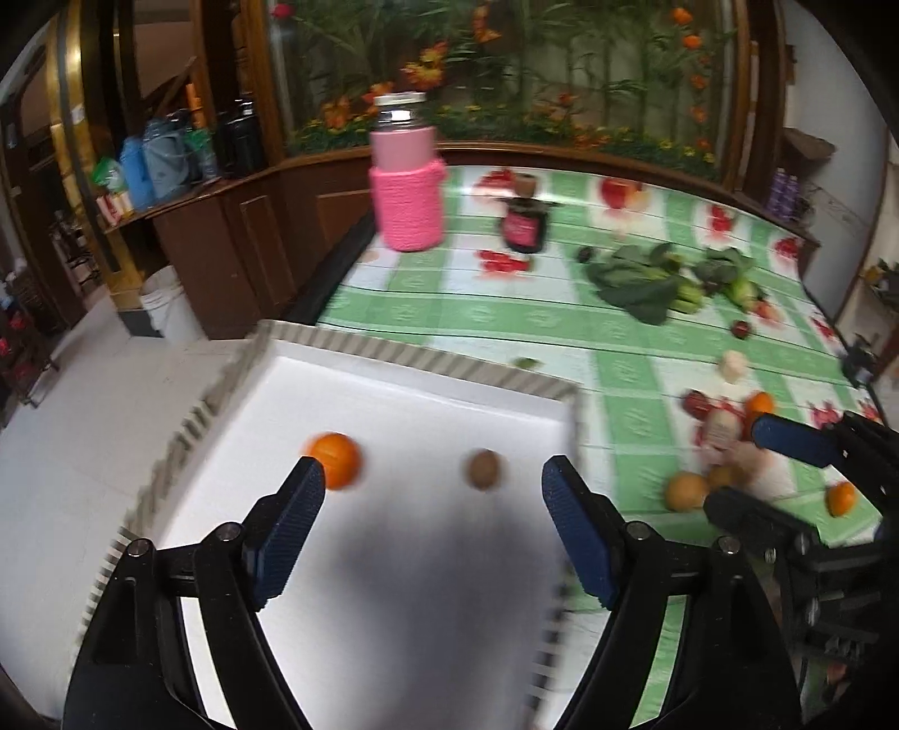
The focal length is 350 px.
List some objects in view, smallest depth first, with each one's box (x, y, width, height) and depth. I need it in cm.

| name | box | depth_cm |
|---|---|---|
| white shallow box | [121, 322, 457, 408] | 14.5 |
| yellow-brown round fruit | [665, 472, 44, 40] | 15.4 |
| orange fruit | [305, 432, 57, 58] | 17.6 |
| brown round nut | [466, 449, 36, 41] | 18.3 |
| red date | [681, 390, 33, 30] | 20.5 |
| pink thermos bottle | [369, 92, 77, 160] | 31.5 |
| brown round nut | [513, 173, 24, 25] | 32.6 |
| dark glass jar | [500, 174, 49, 80] | 35.7 |
| white bucket | [139, 266, 66, 78] | 125.5 |

